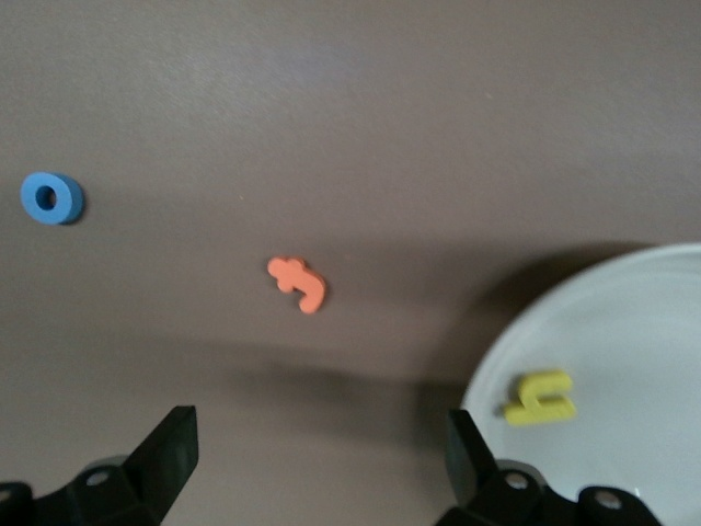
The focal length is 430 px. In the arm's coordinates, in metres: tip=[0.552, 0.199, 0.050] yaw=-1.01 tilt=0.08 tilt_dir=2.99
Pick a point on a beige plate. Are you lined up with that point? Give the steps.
Beige plate: pixel (658, 329)
Spot straight below the gripper: (336, 361)
Error right in the picture ~ 0.157 m
Error up in the picture ~ 0.019 m
Picture right, in the arm's axes = (cos(yaw), sin(yaw)) = (cos(-1.01), sin(-1.01)) = (0.532, -0.847)
Picture up, in the arm's axes = (-sin(yaw), cos(yaw)) = (0.847, 0.532)
Move = error right * picture right + error up * picture up = 0.157 * (0.532, -0.847) + 0.019 * (0.847, 0.532) = (0.100, -0.123) m
Target = tip + move = (0.552, 0.199) + (0.100, -0.123) = (0.652, 0.076) m
Distance to move = sqrt(0.100**2 + (-0.123)**2) = 0.159 m
Lined up (within 0.02 m)? 0.159 >= 0.02, so no
